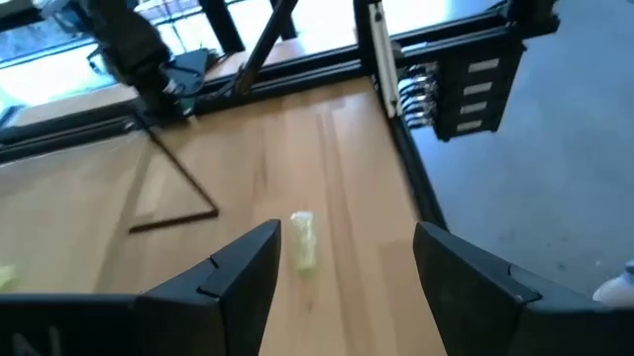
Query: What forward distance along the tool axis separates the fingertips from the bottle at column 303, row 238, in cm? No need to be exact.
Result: The bottle at column 303, row 238 is 22 cm ahead.
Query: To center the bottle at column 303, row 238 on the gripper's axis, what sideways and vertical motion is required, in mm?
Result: Move 30 mm to the left and 130 mm down.
